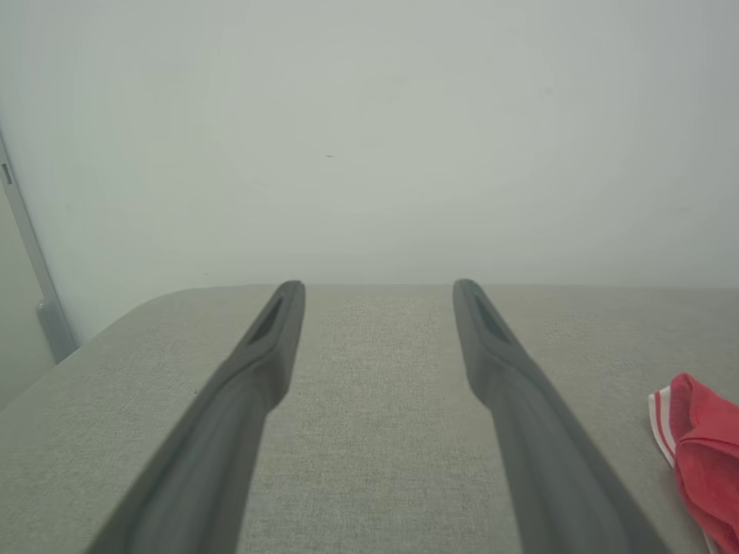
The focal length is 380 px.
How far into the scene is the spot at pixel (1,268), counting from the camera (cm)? 71.6 cm.
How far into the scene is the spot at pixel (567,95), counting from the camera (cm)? 58.6 cm.
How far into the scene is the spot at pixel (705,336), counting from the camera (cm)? 37.7 cm.
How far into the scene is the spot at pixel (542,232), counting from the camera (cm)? 68.7 cm.
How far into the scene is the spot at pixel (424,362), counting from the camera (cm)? 35.9 cm.
